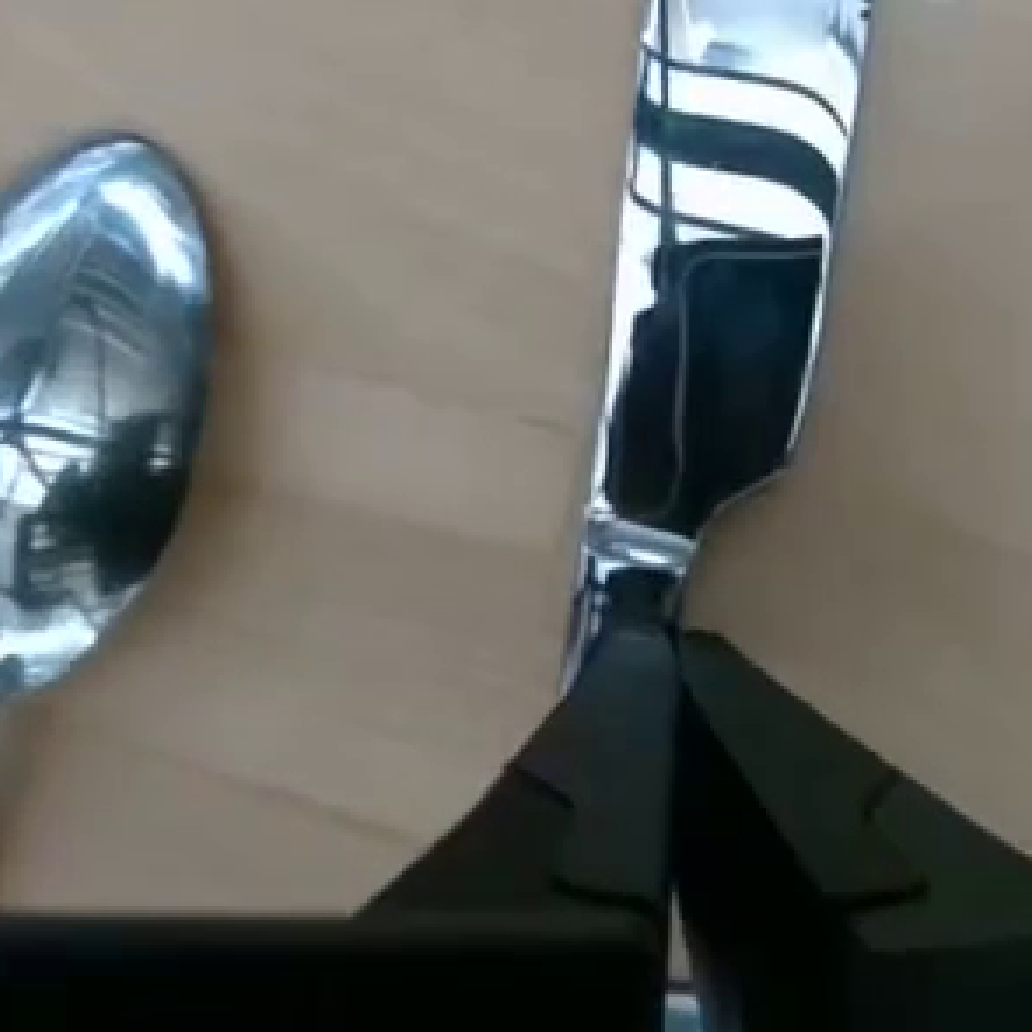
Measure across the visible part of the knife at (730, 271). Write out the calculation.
True size ~ 1.7 cm
Endpoints: (616, 258), (825, 283)
Apparent size = sqrt((825 - 616)**2 + (283 - 258)**2) = 210 px
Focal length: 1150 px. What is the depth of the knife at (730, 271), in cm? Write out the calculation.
Distance from the camera = focal length * true size / apparent size = 1150 * 1.7 / 210 = 9.3 cm
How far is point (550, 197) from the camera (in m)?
0.098
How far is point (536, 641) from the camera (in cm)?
10.3
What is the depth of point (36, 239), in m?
0.103
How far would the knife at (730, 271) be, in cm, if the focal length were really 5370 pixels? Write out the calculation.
Distance from the camera = focal length * true size / apparent size = 5370 * 1.7 / 210 = 43.5 cm
